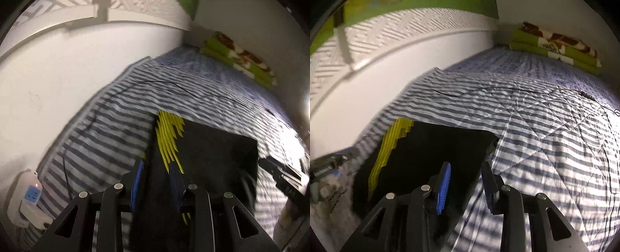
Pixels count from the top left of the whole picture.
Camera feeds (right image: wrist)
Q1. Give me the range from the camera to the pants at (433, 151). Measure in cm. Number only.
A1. 20.6

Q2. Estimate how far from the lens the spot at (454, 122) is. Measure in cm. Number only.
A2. 26.9

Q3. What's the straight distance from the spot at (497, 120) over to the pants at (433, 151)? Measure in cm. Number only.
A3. 14.3

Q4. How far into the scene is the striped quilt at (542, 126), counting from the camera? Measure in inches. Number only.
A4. 8.6

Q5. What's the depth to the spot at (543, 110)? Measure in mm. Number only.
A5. 250

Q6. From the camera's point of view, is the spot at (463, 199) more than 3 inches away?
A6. yes

